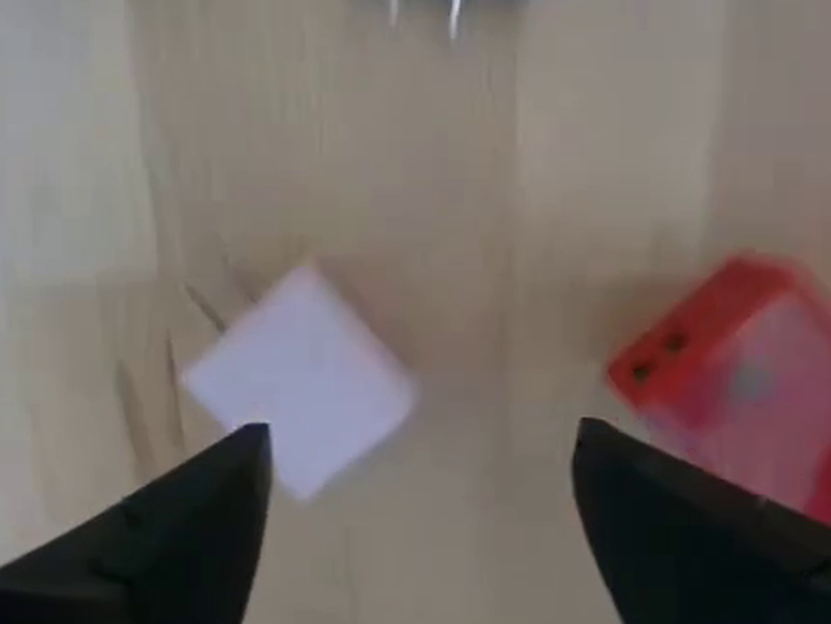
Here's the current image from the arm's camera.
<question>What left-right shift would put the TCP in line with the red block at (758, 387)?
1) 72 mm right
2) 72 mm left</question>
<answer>1)</answer>
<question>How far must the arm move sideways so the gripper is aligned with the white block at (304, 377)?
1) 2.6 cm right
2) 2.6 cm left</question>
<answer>2)</answer>
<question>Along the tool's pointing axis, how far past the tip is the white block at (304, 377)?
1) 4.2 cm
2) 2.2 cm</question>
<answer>1)</answer>
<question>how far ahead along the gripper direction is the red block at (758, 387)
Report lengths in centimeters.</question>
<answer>2.6 cm</answer>
